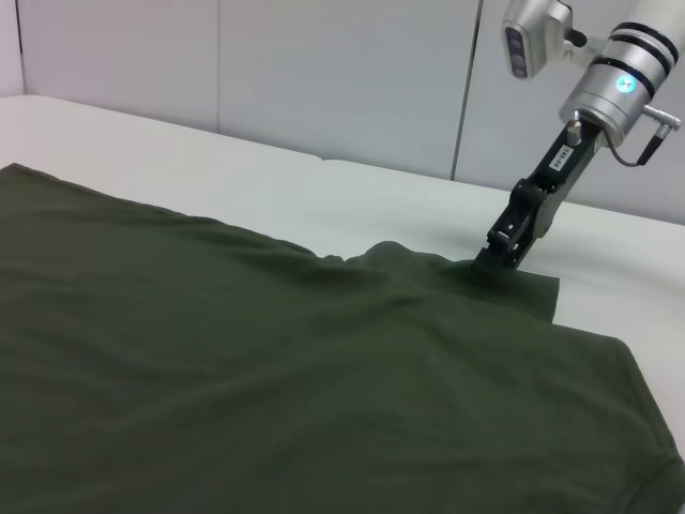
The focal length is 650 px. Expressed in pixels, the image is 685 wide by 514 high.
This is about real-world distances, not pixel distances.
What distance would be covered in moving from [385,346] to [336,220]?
0.271m

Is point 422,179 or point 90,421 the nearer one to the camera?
point 90,421

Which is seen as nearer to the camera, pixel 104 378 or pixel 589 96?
pixel 104 378

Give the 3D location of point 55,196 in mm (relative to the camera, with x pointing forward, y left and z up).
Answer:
(692, 294, 68)

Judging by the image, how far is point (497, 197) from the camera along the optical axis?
2.742 feet

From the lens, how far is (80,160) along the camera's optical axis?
828mm

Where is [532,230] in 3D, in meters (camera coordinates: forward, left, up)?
(0.578, -0.174, 0.027)

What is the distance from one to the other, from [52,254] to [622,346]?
0.458m

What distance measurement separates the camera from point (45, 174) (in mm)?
744

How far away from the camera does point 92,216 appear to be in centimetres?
64.3

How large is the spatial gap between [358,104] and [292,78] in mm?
108

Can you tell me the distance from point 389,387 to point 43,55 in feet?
3.241

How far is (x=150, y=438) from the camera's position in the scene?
0.348 m

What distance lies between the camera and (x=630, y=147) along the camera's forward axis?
0.804m

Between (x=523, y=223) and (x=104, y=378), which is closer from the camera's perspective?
(x=104, y=378)

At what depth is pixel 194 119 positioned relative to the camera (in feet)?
3.446

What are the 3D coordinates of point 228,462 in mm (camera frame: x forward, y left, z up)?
(336, 55, -103)

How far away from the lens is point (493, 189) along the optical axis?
875 millimetres

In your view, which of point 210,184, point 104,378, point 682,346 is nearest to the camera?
point 104,378

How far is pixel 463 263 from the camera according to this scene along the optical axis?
1.946ft

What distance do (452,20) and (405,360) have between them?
0.557 metres

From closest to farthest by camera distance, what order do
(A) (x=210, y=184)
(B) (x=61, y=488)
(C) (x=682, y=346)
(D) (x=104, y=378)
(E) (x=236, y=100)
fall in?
(B) (x=61, y=488) → (D) (x=104, y=378) → (C) (x=682, y=346) → (A) (x=210, y=184) → (E) (x=236, y=100)

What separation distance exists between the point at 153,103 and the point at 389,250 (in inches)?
24.50
